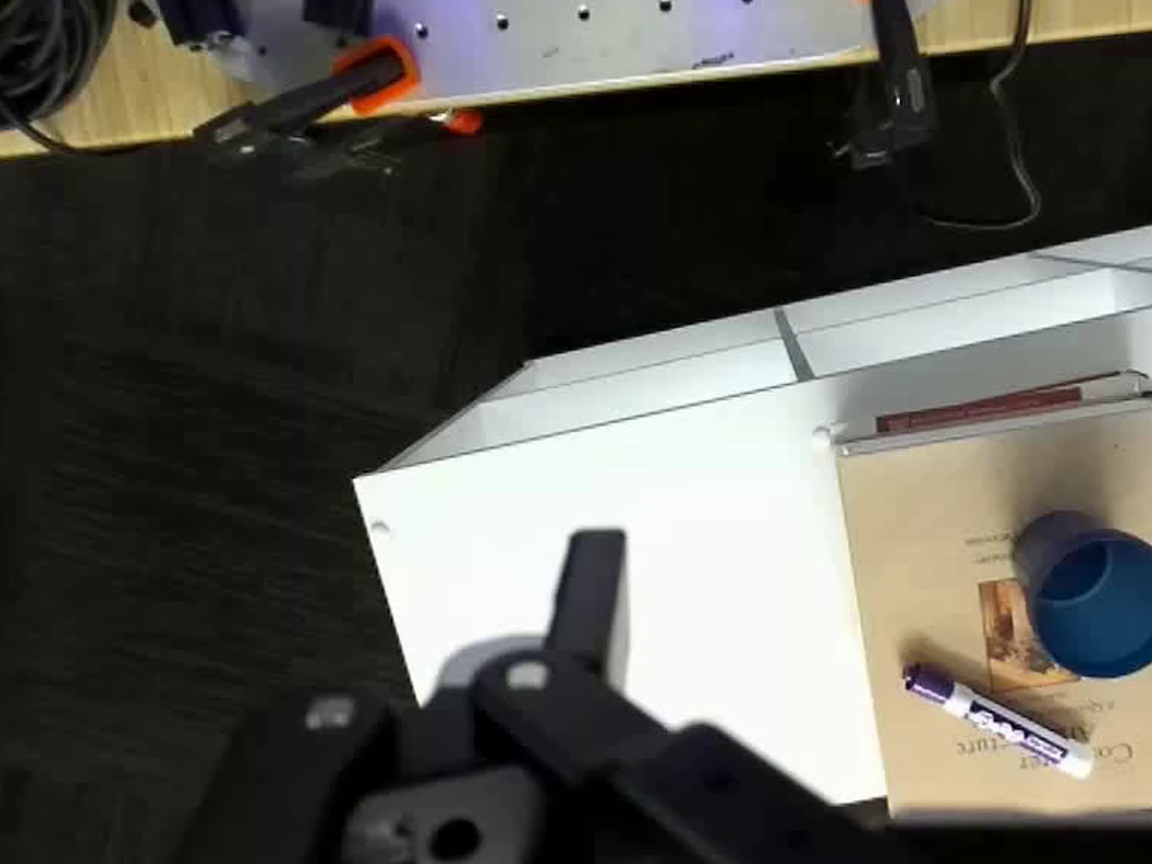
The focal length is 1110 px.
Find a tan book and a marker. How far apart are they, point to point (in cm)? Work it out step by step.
Tan book: pixel (947, 488), depth: about 62.5 cm
Marker: pixel (1054, 748), depth: about 63.8 cm
Offset across the image: about 16.3 cm
Depth offset = 63.8 - 62.5 = 1.3 cm
Total distance = sqrt(offset across the image^2 + depth offset^2) = sqrt(16.3^2 + 1.3^2) = 16.4 cm
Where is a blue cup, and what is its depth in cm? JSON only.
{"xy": [1095, 574], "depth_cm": 62.9}
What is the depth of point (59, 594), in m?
1.41
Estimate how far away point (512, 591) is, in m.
0.74
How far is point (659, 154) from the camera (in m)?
1.27
